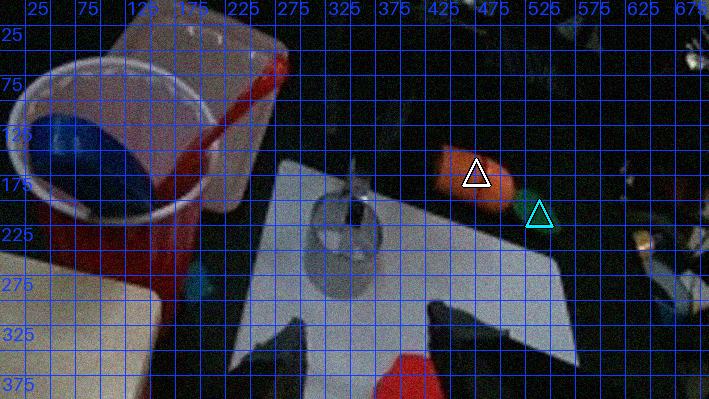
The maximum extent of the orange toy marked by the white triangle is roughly 7.4 centimetres.
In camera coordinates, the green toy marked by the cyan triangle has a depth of 47.9 centimetres.
